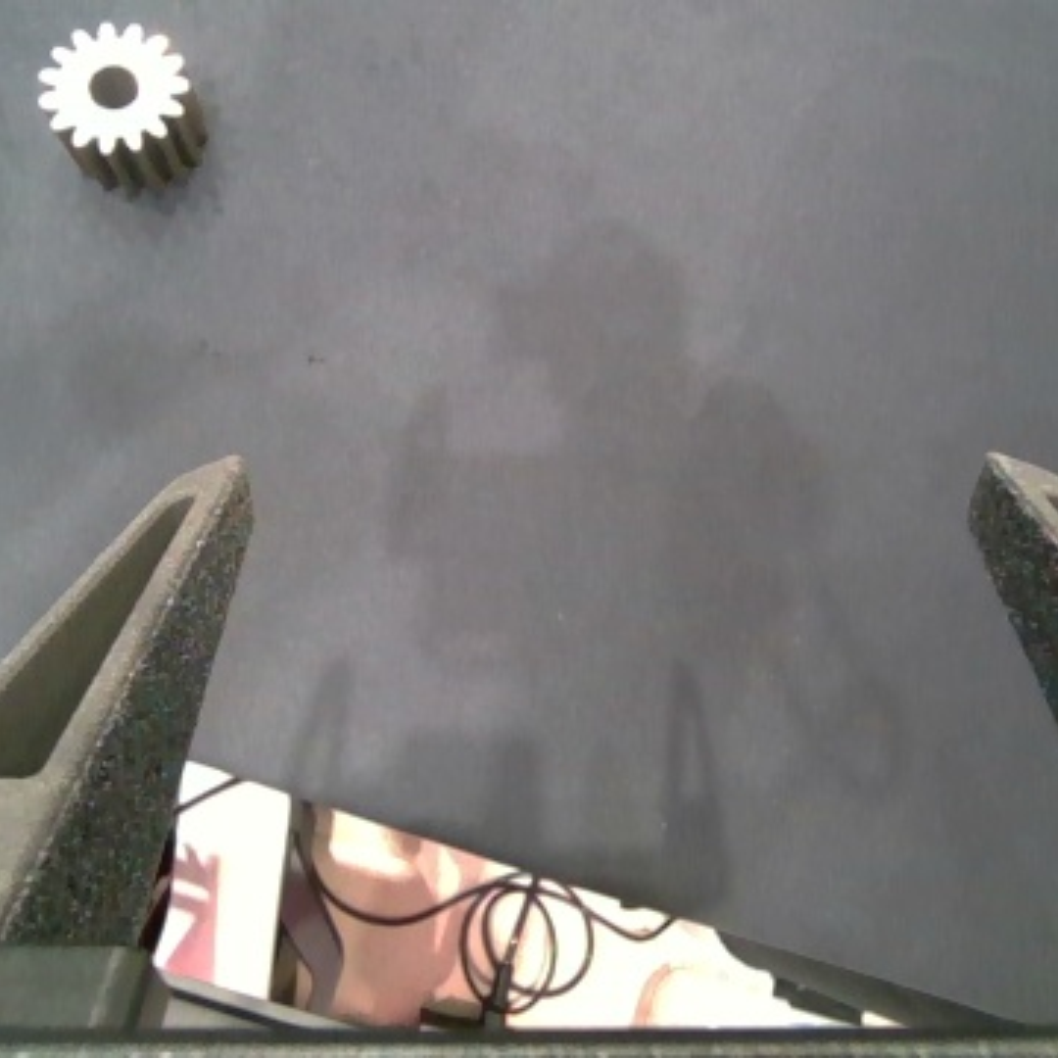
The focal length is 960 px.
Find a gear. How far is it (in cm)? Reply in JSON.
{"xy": [116, 101], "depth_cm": 28.4}
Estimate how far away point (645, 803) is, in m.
0.280
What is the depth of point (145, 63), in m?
0.278
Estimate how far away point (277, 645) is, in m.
0.278
